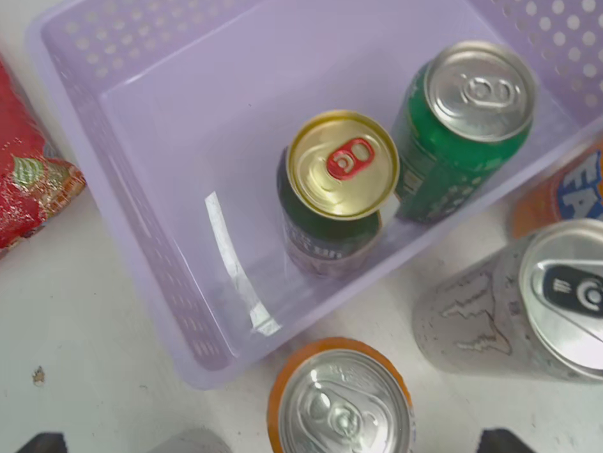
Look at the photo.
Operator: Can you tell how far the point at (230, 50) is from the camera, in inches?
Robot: 14 in
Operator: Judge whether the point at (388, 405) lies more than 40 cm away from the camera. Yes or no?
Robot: no
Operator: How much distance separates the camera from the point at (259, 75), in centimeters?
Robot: 35 cm
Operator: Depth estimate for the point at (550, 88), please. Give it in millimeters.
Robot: 358 mm
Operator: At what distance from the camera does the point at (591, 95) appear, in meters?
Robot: 0.33 m
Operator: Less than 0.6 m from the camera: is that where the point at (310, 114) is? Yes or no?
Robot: yes
